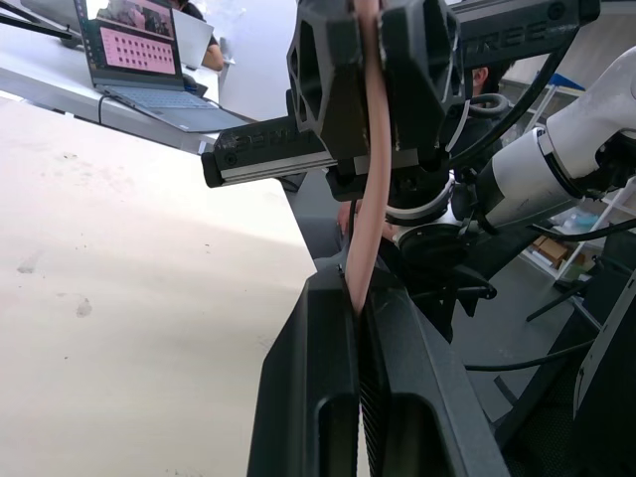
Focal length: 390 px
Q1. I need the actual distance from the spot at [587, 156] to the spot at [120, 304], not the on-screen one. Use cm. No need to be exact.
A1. 33

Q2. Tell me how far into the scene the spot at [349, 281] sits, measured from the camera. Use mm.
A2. 73

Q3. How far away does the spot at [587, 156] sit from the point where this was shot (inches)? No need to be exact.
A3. 10

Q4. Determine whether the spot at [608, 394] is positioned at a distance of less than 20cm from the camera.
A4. nope

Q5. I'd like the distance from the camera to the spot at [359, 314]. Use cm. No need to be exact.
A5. 7

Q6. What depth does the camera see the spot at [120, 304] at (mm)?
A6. 275

